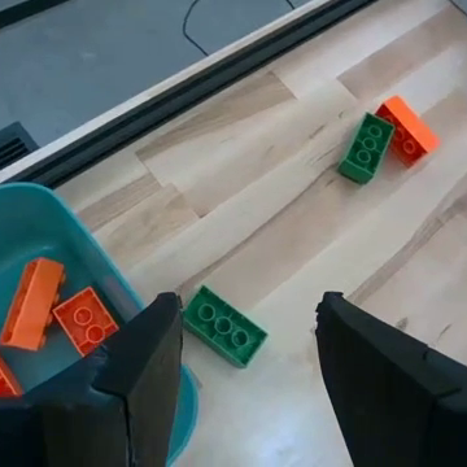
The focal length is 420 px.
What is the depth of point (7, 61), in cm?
137.8
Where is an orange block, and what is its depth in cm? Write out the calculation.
Pixel: (83, 317)
Edge pixels: (66, 334), (104, 309)
Span in pixels = sqrt((104 - 66)**2 + (334 - 309)**2) = 45 px
Actual span ~ 3.1 cm
Distance = focal length * actual span / span in pixels = 420 * 3.1 / 45 = 28.9 cm
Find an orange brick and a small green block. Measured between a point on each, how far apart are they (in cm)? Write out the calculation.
Orange brick: at (414, 142), depth ~ 39.5 cm
Small green block: at (215, 322), depth ~ 31.7 cm
Gap in the image plane ~ 24.3 cm
Depth gap = 39.5 - 31.7 = 7.8 cm
Total distance = sqrt(gap in the image plane**2 + depth gap**2) = sqrt(24.3**2 + 7.8**2) = 25.5 cm
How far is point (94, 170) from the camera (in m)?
0.37
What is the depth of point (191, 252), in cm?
35.9
